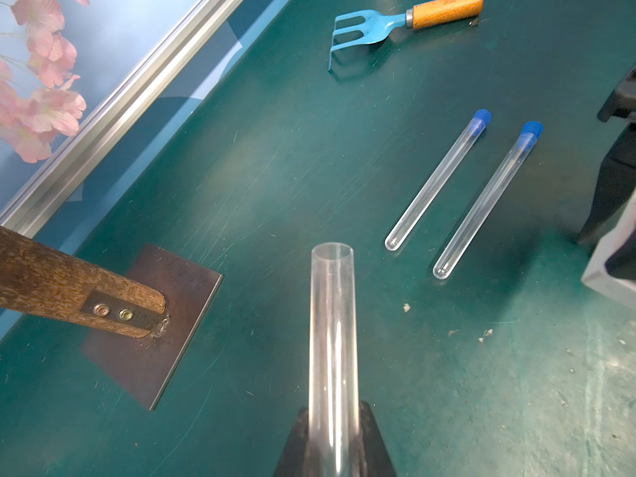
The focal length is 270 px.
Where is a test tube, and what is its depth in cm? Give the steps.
Location: (445, 167)
Opposite edges: (388, 248), (487, 110)
Apparent size = √((487 − 388)² + (248 − 110)²) = 170 px
Physical size ≈ 15.9 cm
Distance = focal length × physical size ÷ apparent size = 270 × 15.9 ÷ 170 = 25.3 cm
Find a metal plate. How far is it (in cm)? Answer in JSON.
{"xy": [140, 361], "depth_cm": 27.7}
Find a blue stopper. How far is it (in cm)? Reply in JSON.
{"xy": [532, 126], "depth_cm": 23.9}
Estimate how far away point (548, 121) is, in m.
0.25
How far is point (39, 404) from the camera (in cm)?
29.8
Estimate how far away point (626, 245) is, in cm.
11.3
